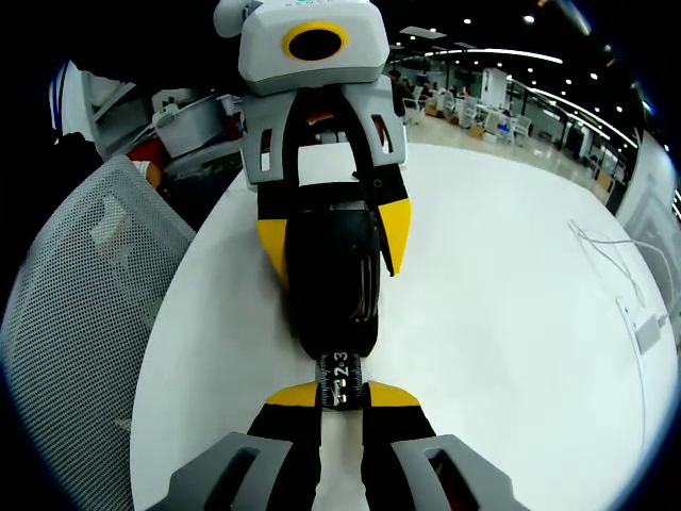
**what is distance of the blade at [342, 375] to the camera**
11.6 centimeters

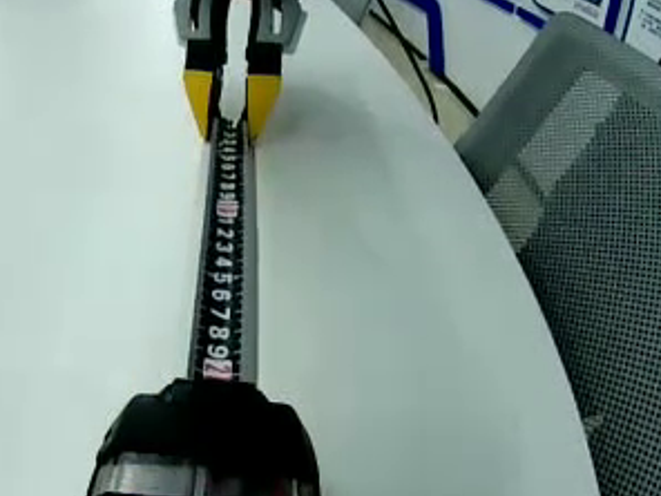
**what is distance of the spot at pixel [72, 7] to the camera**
65.1 centimeters

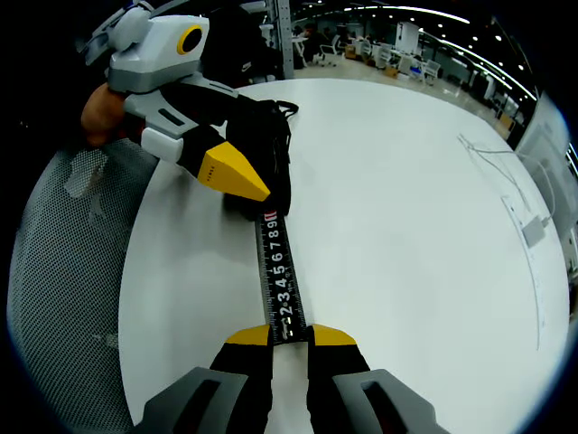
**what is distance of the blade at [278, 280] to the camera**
11.7 centimeters

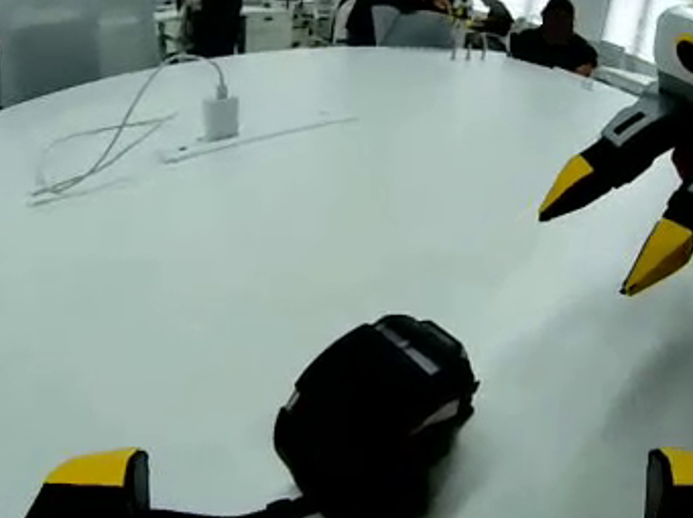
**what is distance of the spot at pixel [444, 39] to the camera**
152.8 centimeters

